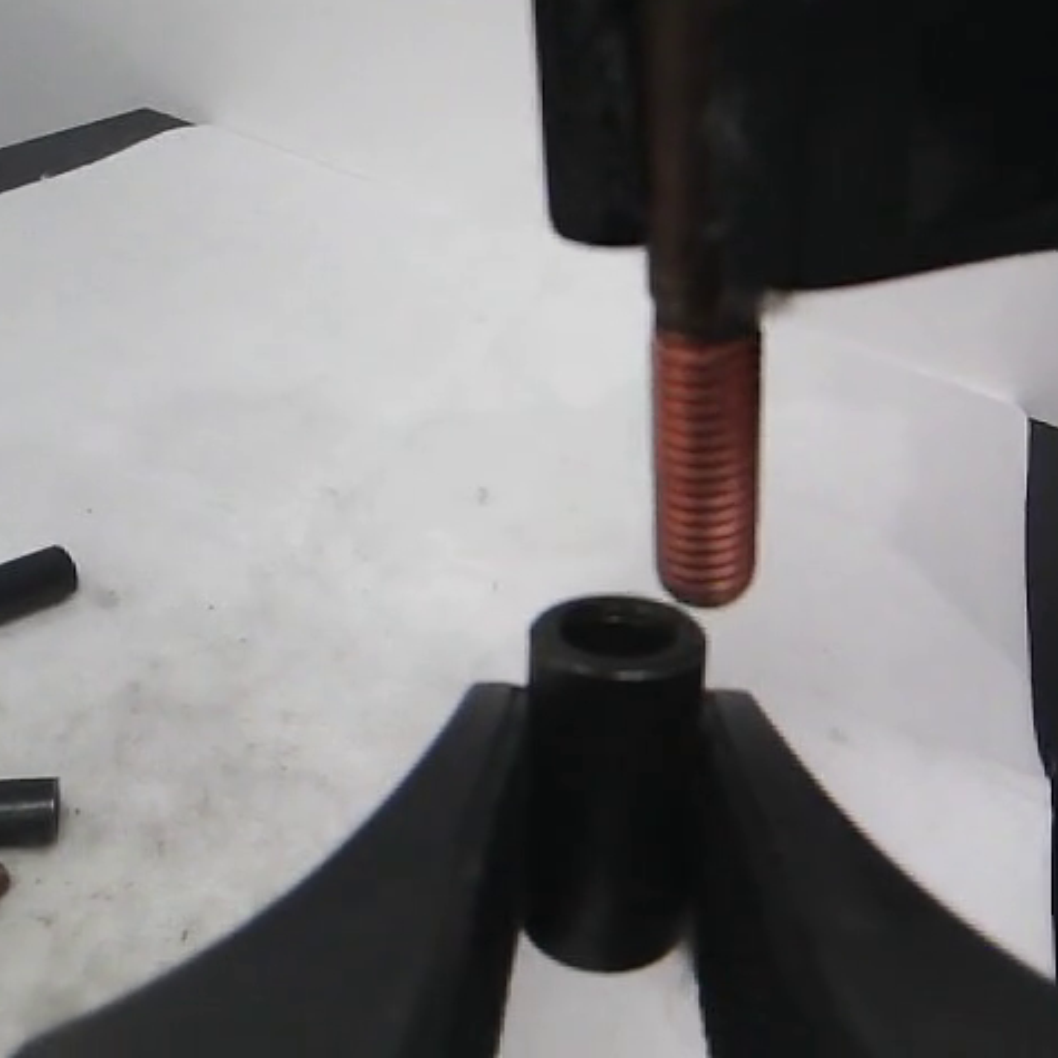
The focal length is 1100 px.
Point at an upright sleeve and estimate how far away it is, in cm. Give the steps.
Location: (614, 681)
Edges: (599, 972), (620, 597)
Size in the image = sqrt((620 - 599)^2 + (972 - 597)^2) = 376 px
Physical size: about 3.7 cm
Depth = focal length * physical size / size in the image = 1100 * 3.7 / 376 = 10.8 cm
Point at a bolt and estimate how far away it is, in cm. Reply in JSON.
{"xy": [704, 465], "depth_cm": 9.7}
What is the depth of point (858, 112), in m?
0.08
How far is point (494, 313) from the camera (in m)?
0.65
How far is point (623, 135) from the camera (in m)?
0.09
